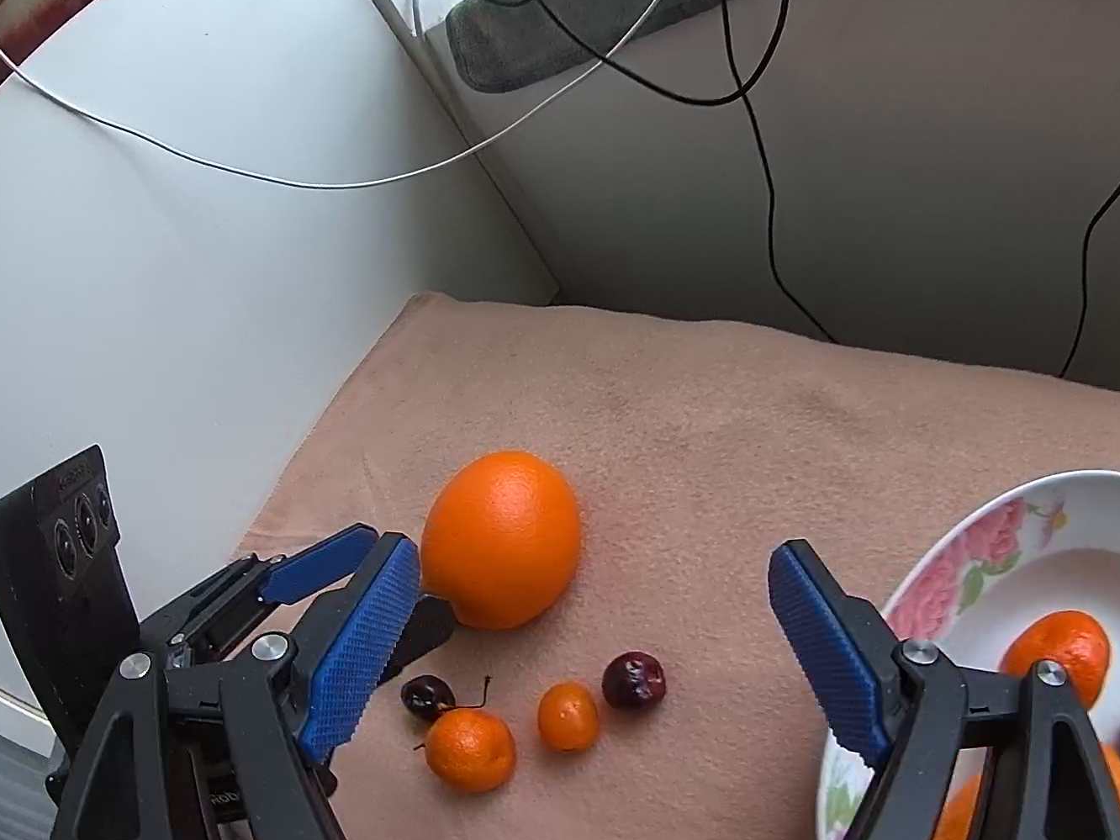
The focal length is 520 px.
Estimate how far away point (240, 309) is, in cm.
30.2
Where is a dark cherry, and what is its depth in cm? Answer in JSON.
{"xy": [635, 680], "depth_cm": 16.6}
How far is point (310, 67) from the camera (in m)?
0.291
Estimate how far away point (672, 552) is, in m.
0.206
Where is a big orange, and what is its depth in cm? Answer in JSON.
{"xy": [504, 525], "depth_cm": 18.8}
